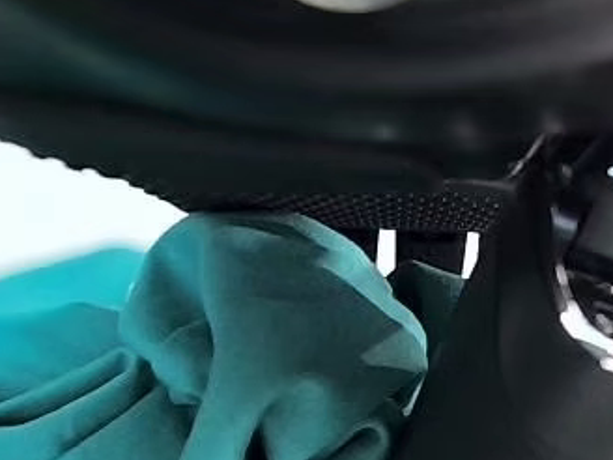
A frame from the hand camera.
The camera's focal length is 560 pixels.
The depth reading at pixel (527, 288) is 6 cm.
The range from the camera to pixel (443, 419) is 7 cm.
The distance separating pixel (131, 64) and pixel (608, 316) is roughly 5 cm.
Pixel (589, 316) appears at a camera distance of 6 cm.
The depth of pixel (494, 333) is 6 cm.
